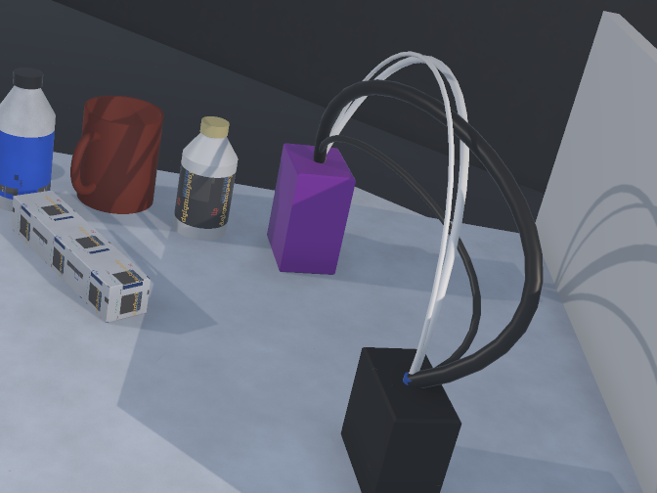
Operator: how far away is the bottle at pixel x=205, y=183 from the camera in this shot
Answer in a sentence.
Robot: The bottle at pixel x=205, y=183 sits about 42 inches away.
Operator: Tell me the distance from the viewpoint to the surface at x=449, y=360. Tell me briefly.
Robot: 30 inches or so.
Operator: The surface at x=99, y=105 is how far from the box at pixel x=80, y=255? Tell me briefly.
Robot: Around 10 inches.
Operator: Estimate the camera's range to the box at pixel x=80, y=255. Tell me briefly.
Robot: About 37 inches.
Operator: Tell me the distance from the viewpoint to the surface at x=99, y=105. Answer in a sentence.
Robot: I'd say 45 inches.
Operator: How far does the camera sit from the surface at x=362, y=482? Answer in a sentence.
Robot: That's 31 inches.
